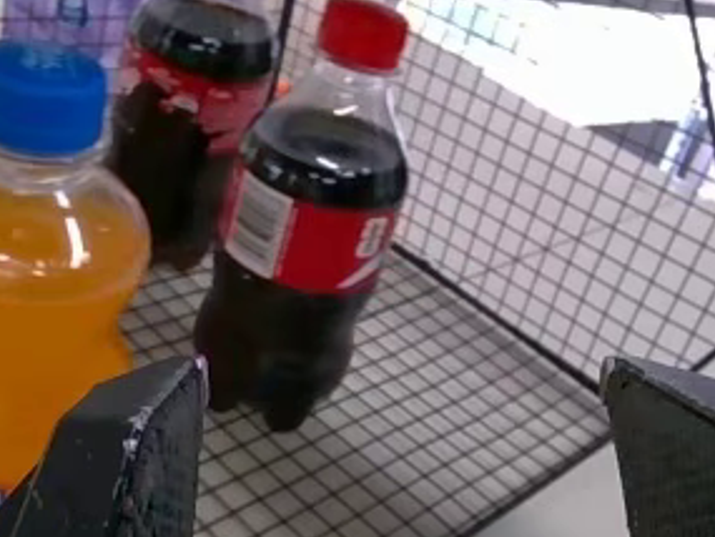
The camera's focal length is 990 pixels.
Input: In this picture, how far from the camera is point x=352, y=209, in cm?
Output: roughly 32.2cm
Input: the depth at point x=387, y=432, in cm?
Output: roughly 38.1cm
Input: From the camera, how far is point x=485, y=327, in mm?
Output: roughly 466mm
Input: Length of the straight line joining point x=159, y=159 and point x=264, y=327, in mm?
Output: roughly 94mm
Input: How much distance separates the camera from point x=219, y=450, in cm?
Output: roughly 34.6cm
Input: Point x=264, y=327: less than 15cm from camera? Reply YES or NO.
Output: NO
